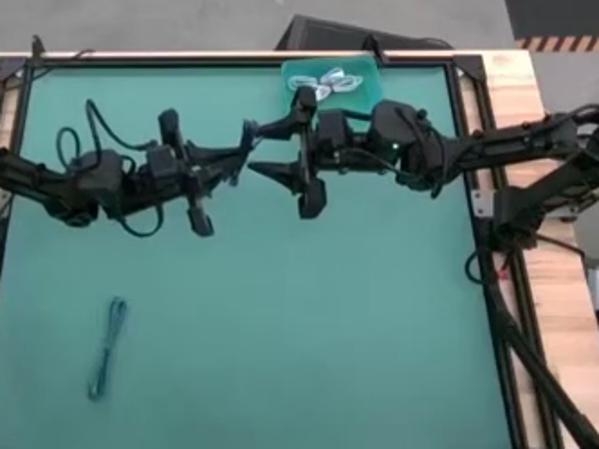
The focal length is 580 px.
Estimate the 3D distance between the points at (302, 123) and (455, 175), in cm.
22.5
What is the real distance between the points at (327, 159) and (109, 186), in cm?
28.9
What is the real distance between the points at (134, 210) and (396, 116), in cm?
38.0
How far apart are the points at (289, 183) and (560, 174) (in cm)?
38.7
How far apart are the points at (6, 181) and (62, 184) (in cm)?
8.7
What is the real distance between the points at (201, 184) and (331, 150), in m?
0.18
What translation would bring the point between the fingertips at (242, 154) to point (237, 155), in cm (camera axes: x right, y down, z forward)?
-0.8, 0.2, -0.6
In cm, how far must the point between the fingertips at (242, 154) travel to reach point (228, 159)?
2.3
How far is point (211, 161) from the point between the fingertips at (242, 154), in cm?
4.6
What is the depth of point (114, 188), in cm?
75.7
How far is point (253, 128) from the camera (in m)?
0.79
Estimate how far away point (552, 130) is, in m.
0.71
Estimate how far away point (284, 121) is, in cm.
79.3
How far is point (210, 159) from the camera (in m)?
0.82
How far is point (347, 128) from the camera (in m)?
0.73
